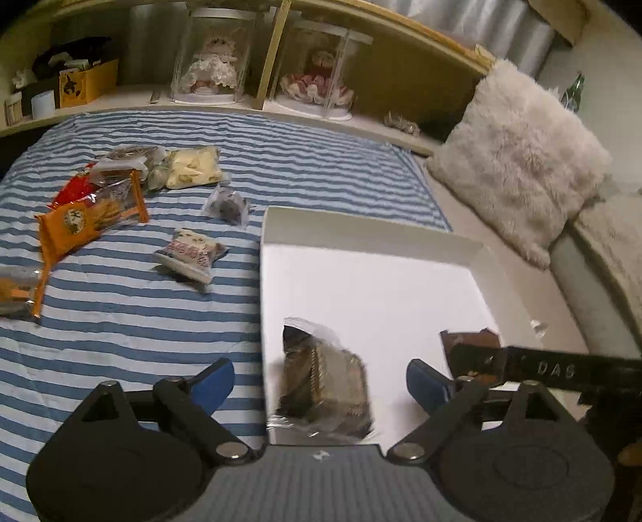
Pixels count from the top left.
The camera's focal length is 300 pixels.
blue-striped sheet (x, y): (x=120, y=321)
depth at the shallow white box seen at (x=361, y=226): 35cm.
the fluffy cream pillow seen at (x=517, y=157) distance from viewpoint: 46cm.
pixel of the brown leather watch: Not found.
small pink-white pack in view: YES.
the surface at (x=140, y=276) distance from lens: 25cm.
